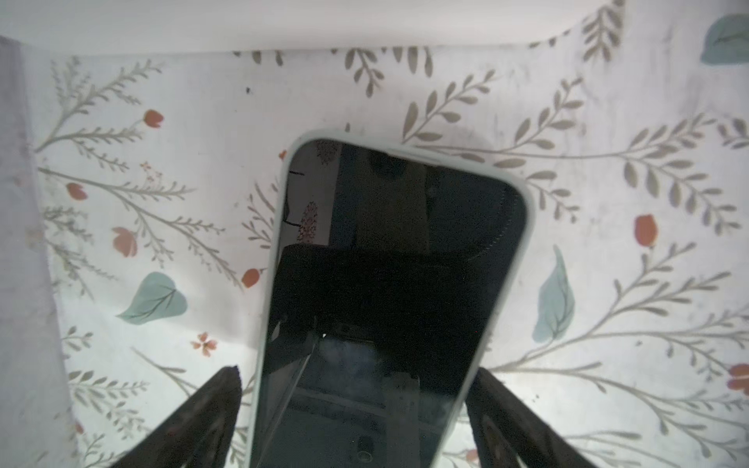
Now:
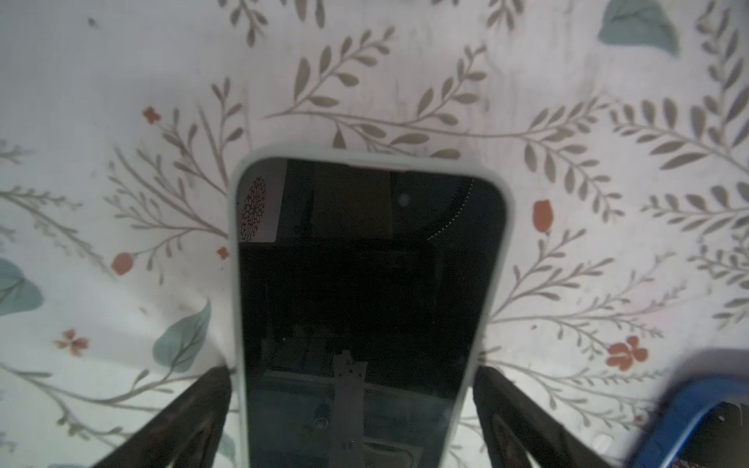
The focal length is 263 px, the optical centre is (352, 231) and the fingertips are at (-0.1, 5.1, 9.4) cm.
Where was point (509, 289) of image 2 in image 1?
[609, 303]
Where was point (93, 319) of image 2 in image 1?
[222, 324]
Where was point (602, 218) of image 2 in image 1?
[714, 231]
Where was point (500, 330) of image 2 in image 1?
[600, 345]
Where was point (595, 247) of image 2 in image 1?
[708, 260]
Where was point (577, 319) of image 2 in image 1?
[689, 337]
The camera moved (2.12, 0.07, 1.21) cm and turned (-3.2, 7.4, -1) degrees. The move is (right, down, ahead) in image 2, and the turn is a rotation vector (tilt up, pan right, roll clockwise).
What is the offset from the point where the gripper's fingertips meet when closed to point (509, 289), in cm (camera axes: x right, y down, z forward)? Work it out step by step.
In image 1: (609, 303)
Lens distortion: small
With the camera's turn undone = (609, 303) rotated by (3.2, -7.4, 1) degrees = (546, 284)
Shift in x = 546 - 509 = 37 px
Pixels from centre = 546 - 352 = 194 px
Depth = (focal length · move right - pixels from centre · move ahead) / shift = (263 · 2.12 - 194 · 1.21) / 37 = (557.56 - 234.74) / 37 = 322.82 / 37 = 8.7 cm
Right of the camera ≈ 5.3 cm
Down from the camera ≈ 1.8 cm
From the fingertips = (right, down, depth) - fingertips = (5.3, 1.8, 8.7) - (-0.1, 5.1, 9.4) = (5.4, -3.3, -0.7) cm
Between the fingers? no
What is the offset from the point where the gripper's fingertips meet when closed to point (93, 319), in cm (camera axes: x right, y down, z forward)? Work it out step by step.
In image 1: (222, 324)
Lens distortion: small
With the camera's turn undone = (222, 324) rotated by (3.2, -7.4, 1) degrees = (178, 311)
Shift in x = 178 - 93 = 85 px
Pixels from centre = 178 - 352 = -174 px
Depth = (focal length · move right - pixels from centre · move ahead) / shift = (263 · 2.12 - (-174) · 1.21) / 85 = (557.56 - (-210.54)) / 85 = 768.1 / 85 = 9.0 cm
Right of the camera ≈ -8.9 cm
Down from the camera ≈ 2.8 cm
From the fingertips = (right, down, depth) - fingertips = (-8.9, 2.8, 9.0) - (-0.1, 5.1, 9.4) = (-8.8, -2.3, -0.4) cm
Between the fingers? no
